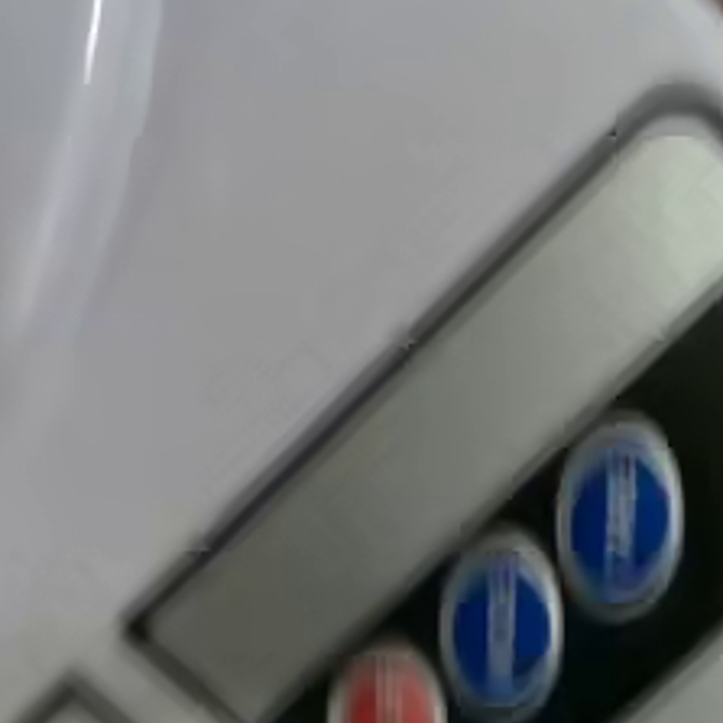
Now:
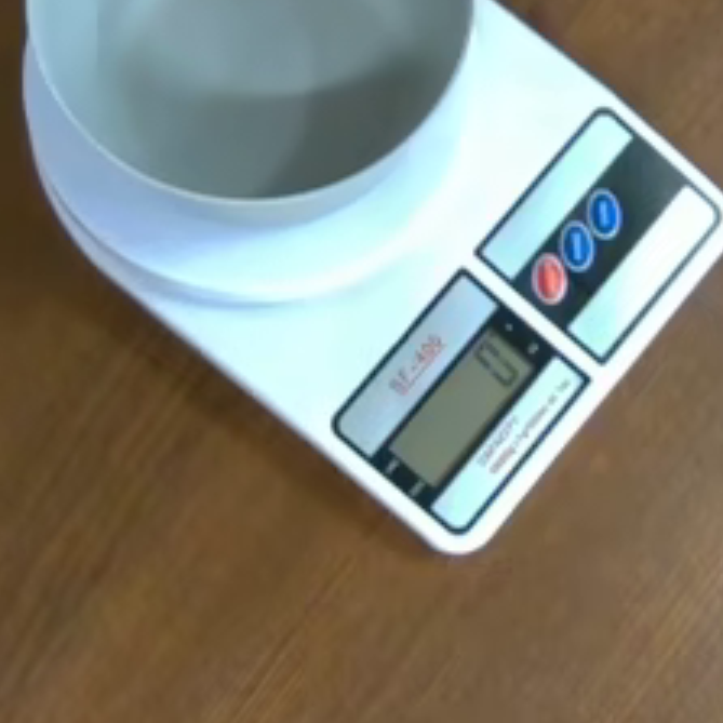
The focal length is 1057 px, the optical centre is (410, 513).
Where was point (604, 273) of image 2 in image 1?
out of view
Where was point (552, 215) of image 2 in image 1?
[425, 514]
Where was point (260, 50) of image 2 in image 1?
out of view
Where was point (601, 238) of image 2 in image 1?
[598, 605]
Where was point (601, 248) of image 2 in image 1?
[593, 639]
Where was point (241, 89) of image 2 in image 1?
out of view
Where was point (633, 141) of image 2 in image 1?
out of view
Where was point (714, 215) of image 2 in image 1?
out of view
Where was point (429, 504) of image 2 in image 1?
out of view
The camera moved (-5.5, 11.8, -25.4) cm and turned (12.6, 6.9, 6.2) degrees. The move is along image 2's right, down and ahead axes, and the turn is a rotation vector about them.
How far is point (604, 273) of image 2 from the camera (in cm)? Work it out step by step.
Same point in image 1: out of view, so can't triangulate
Depth ≈ 34.6 cm
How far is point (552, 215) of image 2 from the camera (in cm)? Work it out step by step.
Same point in image 1: (425, 514)
Lens distortion: small
With the camera's turn undone = (425, 514) rotated by (-12.6, -6.9, -6.2) degrees = (309, 756)
Parallax in y = 756 - 215 = 541 px
Pixels from centre = 756 - 513 = 243 px
Depth = (focal length · move down - pixels from centre · move ahead) / parallax = (1057 · 11.8 - 243 · (-25.4)) / 541 = (12472.6 - (-6172.2)) / 541 = 18644.8 / 541 = 34.5 cm
